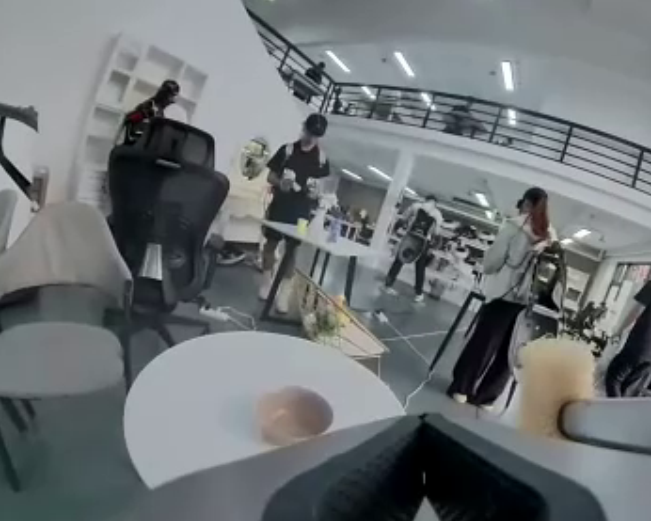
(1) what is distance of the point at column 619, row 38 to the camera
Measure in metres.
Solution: Close to 2.14 m.
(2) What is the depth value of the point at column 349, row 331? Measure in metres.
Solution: It's about 1.25 m away.
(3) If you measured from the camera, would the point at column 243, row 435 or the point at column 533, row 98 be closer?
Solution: the point at column 243, row 435
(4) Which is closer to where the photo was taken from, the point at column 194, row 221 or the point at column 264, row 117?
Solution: Should be the point at column 194, row 221.
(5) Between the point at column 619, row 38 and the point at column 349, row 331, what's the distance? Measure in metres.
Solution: It comes to 5.72 m.
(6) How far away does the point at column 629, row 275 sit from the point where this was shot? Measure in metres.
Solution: 3.31 m from the camera.
